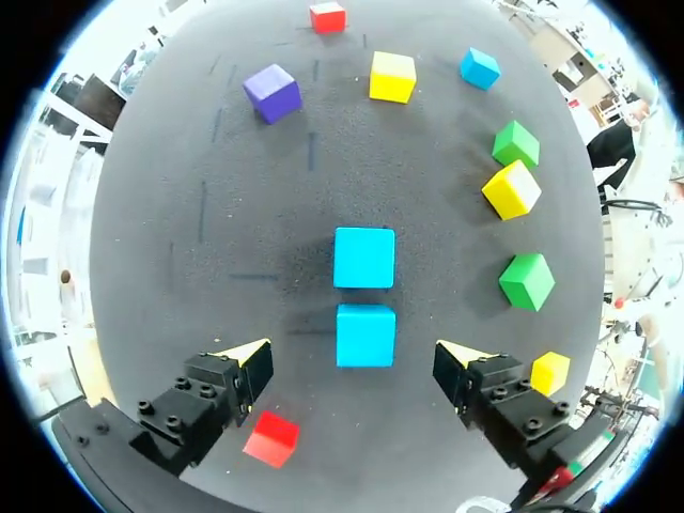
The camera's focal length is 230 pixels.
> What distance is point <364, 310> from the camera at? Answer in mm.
120 millimetres
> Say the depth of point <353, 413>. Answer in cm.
13.9 centimetres
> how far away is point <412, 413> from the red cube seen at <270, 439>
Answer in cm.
10.6 centimetres
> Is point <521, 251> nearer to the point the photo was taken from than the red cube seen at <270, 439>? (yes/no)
no
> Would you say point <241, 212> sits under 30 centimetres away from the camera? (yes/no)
yes
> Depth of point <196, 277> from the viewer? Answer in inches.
5.3 inches
